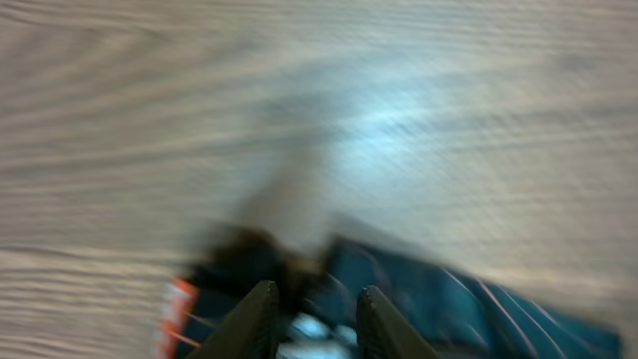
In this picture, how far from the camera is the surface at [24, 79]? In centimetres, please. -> 18.4 cm
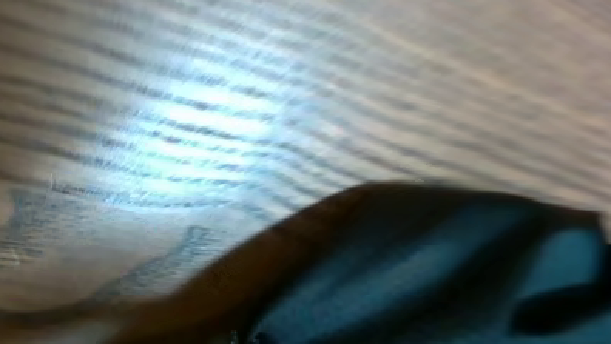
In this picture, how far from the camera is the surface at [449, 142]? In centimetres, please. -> 13.5 cm
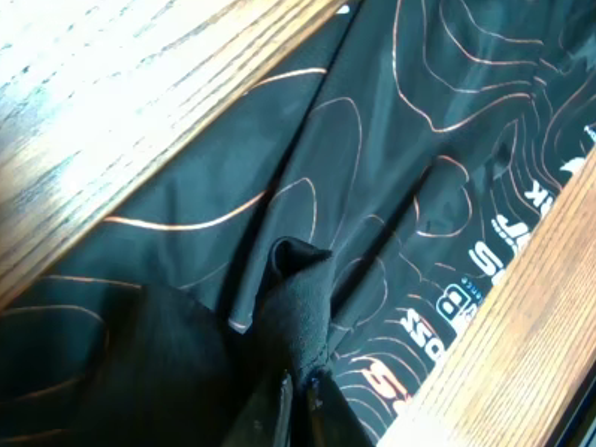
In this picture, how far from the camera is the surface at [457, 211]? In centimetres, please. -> 24.9 cm
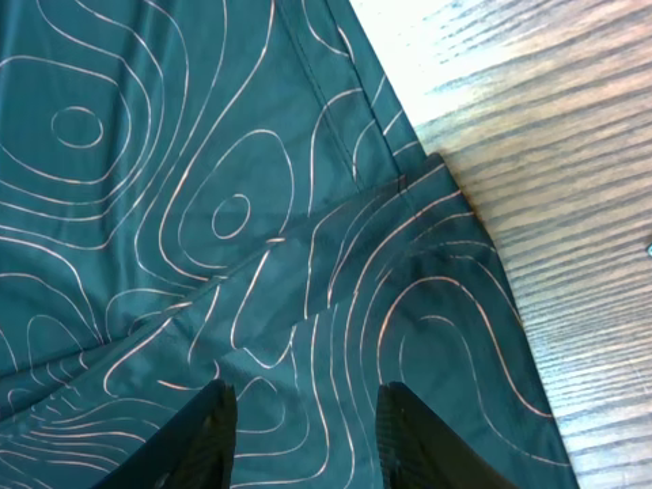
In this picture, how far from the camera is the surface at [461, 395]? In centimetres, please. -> 21.7 cm
